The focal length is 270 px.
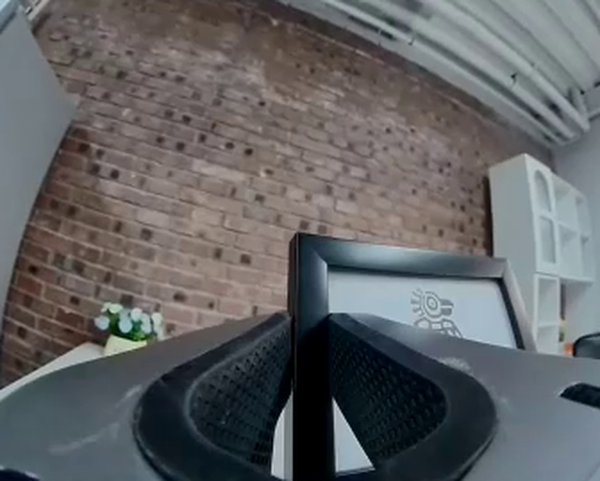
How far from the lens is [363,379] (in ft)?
0.302

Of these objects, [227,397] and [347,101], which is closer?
[227,397]

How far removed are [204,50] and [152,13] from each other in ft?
1.164

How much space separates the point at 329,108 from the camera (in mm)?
1141

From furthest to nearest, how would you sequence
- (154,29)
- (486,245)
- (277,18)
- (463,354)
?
1. (486,245)
2. (277,18)
3. (154,29)
4. (463,354)

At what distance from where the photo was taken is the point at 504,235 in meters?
1.268

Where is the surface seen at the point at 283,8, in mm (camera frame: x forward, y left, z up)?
(1116, 96, 1234)

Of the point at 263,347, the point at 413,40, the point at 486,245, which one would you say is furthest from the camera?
the point at 486,245

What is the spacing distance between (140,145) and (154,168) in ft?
0.361

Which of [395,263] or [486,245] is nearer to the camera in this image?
[395,263]

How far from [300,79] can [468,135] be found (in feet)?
3.736

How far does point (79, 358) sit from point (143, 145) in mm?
725

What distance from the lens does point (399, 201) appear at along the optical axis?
1216mm

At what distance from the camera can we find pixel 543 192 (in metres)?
1.200

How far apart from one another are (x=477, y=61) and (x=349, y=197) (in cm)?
120.9

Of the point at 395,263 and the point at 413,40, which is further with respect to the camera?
the point at 413,40

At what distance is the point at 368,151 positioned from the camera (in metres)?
1.187

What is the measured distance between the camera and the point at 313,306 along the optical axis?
0.383 feet

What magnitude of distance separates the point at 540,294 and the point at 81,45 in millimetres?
2481

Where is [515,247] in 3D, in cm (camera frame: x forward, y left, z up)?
(120.0, -110.5, -8.1)

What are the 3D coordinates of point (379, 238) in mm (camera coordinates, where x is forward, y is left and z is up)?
(1160, -345, 2)

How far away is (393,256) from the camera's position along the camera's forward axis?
0.134 meters

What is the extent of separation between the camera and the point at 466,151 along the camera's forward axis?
56.22 inches
